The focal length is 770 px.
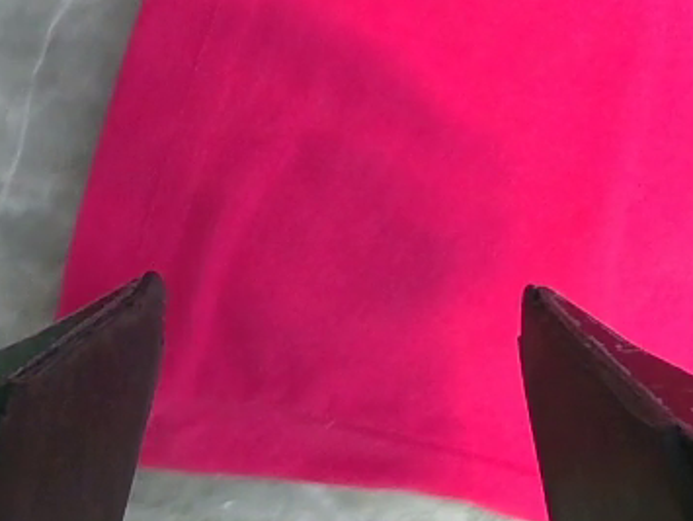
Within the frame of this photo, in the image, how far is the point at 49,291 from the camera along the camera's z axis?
0.529 ft

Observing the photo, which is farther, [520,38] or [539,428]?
[520,38]

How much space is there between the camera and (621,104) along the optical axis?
0.20 m

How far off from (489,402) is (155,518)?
95mm

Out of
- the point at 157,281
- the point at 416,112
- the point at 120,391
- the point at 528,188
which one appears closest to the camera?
the point at 120,391

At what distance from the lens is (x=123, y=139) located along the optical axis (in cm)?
15.3

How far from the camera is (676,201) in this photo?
8.51 inches

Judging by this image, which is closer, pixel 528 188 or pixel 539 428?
pixel 539 428

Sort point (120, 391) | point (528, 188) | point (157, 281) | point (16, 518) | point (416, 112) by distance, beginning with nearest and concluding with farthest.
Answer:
point (16, 518) → point (120, 391) → point (157, 281) → point (416, 112) → point (528, 188)

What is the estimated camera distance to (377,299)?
0.19m

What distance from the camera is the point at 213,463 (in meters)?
0.20

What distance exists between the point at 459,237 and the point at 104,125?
3.52 inches

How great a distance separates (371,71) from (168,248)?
0.06 metres

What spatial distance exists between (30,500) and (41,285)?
0.07m

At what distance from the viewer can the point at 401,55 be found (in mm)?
167

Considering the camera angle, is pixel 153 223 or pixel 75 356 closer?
pixel 75 356

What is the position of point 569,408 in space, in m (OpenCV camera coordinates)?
(0.033, 0.022, 0.114)

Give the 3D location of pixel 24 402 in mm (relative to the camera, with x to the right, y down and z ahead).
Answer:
(-39, 17, 94)

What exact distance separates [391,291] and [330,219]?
0.03 metres

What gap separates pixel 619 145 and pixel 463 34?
59 millimetres

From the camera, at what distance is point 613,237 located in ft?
0.70

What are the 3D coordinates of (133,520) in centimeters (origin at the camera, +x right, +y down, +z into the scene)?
(-5.2, 6.4, 19.4)

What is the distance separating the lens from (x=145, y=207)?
0.16 metres
